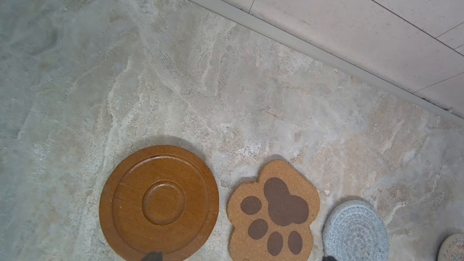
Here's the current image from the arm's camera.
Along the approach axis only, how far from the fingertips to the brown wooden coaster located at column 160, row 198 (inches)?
3.7 in.
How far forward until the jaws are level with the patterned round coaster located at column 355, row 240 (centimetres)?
12.3 cm.
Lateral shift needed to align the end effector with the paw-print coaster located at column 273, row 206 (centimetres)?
3.4 cm right.
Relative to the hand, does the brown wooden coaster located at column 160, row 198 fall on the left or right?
Left.
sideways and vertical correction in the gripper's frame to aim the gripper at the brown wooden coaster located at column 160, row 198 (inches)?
3.3 in left / 2.0 in down.
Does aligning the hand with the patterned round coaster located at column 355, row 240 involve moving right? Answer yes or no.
Yes.
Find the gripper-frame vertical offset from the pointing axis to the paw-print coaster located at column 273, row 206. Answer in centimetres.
8.4 cm down.
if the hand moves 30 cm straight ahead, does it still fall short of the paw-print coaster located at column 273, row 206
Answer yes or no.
No.
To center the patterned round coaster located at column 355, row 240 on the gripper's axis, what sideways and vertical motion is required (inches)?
5.8 in right / 5.6 in down.
